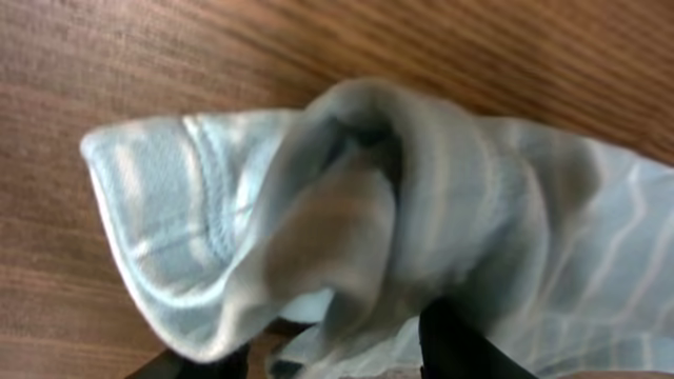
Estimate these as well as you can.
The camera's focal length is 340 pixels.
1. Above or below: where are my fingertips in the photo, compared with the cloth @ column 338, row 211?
below
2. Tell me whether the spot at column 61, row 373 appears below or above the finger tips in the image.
below
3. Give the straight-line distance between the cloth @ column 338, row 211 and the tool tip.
3.7cm
